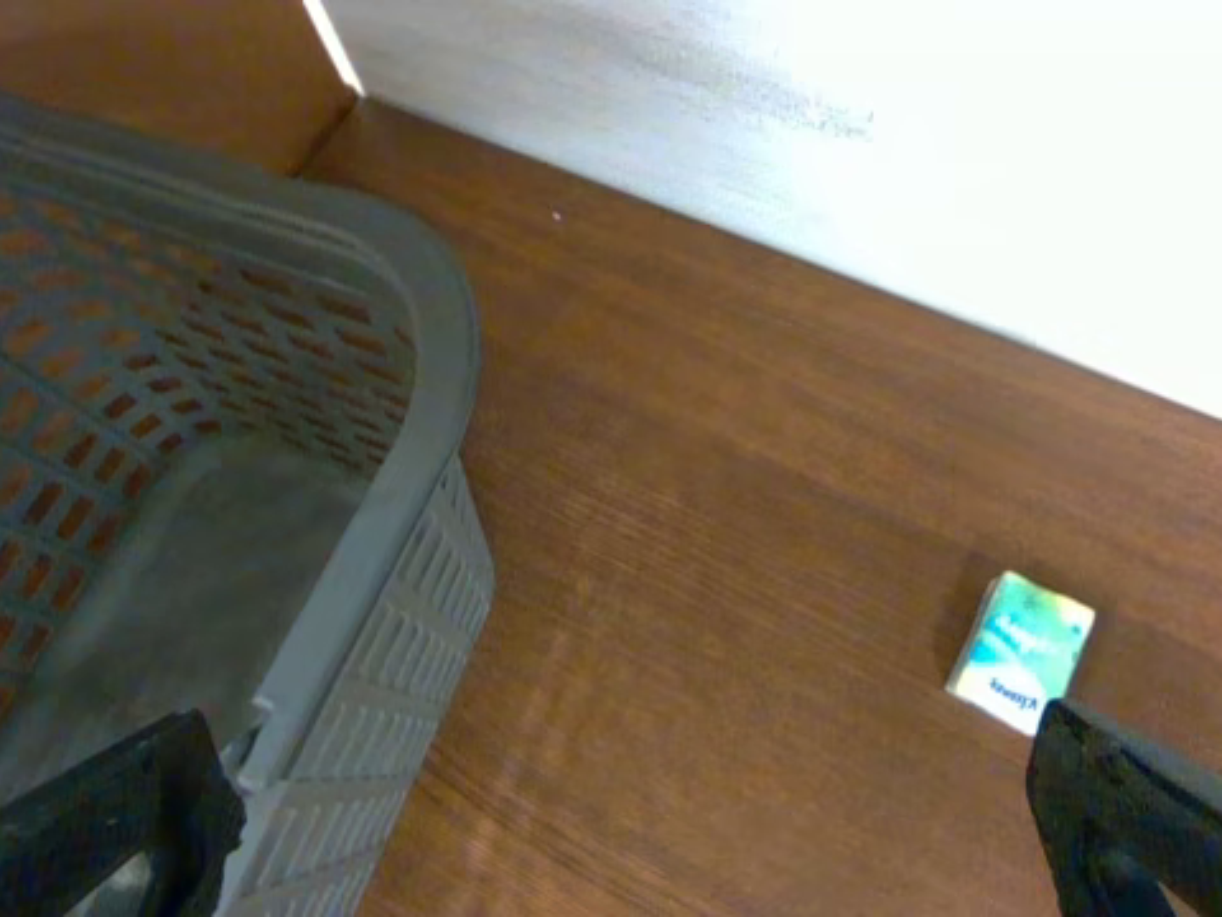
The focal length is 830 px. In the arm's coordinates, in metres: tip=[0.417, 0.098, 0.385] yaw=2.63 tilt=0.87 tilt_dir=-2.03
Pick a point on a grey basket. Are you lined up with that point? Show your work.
Grey basket: at (146, 334)
Spot straight below the gripper: (672, 804)
Gap right in the image ≈ -0.271 m
Gap up in the image ≈ 0.222 m
Image right, in the arm's axes = (cos(yaw), sin(yaw)) = (cos(2.63), sin(2.63)) = (-0.872, 0.490)
Image up, in the arm's axes = (-sin(yaw), cos(yaw)) = (-0.490, -0.872)
Move = gap right × image right + gap up × image up = -0.271 × (-0.872, 0.490) + 0.222 × (-0.490, -0.872) = (0.128, -0.326) m
Target = tip + move = (0.417, 0.098) + (0.128, -0.326) = (0.545, -0.228) m
Length of the move = √(0.128² + (-0.326)²) = 0.350 m
Lined up (within 0.02 m)? 0.350 ≥ 0.02, so no
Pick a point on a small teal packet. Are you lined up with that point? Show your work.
Small teal packet: at (1032, 625)
Spot straight below the gripper: (672, 804)
Gap right in the image ≈ 0.202 m
Gap up in the image ≈ 0.094 m
Image right, in the arm's axes = (cos(yaw), sin(yaw)) = (cos(2.63), sin(2.63)) = (-0.872, 0.490)
Image up, in the arm's axes = (-sin(yaw), cos(yaw)) = (-0.490, -0.872)
Move = gap right × image right + gap up × image up = 0.202 × (-0.872, 0.490) + 0.094 × (-0.490, -0.872) = (-0.222, 0.017) m
Target = tip + move = (0.417, 0.098) + (-0.222, 0.017) = (0.195, 0.115) m
Length of the move = √((-0.222)² + 0.017²) = 0.223 m
Lined up (within 0.02 m)? 0.223 ≥ 0.02, so no
